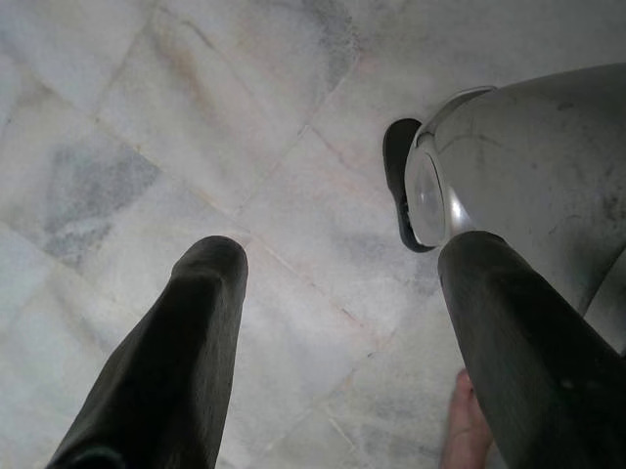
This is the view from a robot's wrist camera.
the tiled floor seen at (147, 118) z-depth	58.6 centimetres
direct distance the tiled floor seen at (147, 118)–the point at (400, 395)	57.8 centimetres
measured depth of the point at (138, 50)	56.8 centimetres
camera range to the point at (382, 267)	60.2 centimetres
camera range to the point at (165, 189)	60.8 centimetres
